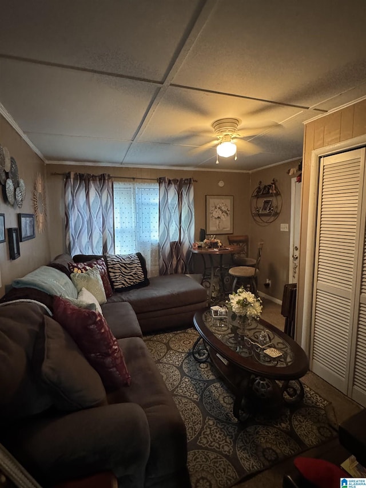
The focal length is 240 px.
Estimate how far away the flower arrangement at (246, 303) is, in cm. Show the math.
Endpoints: (226, 302), (261, 302)
Physical span: about 28.1 cm
Apparent span = 261 - 226 = 35 px
Depth = focal length * physical span / apparent span = 240 * 28.1 / 35 = 192.7 cm
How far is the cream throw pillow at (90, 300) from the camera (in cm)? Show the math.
Endpoints: (77, 295), (101, 309)
Physical span: about 24.9 cm
Apparent span = sqrt((101 - 77)^2 + (309 - 295)^2) = 28 px
Depth = focal length * physical span / apparent span = 240 * 24.9 / 28 = 213.4 cm
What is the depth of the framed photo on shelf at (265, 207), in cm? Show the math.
Endpoints: (266, 199), (266, 213)
Physical span: about 24.7 cm
Apparent span = 213 - 199 = 14 px
Depth = focal length * physical span / apparent span = 240 * 24.7 / 14 = 423.4 cm
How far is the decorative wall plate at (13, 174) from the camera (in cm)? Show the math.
Endpoints: (11, 156), (15, 188)
Physical span: about 27.3 cm
Apparent span = sqrt((15 - 11)^2 + (188 - 156)^2) = 32 px
Depth = focal length * physical span / apparent span = 240 * 27.3 / 32 = 204.8 cm
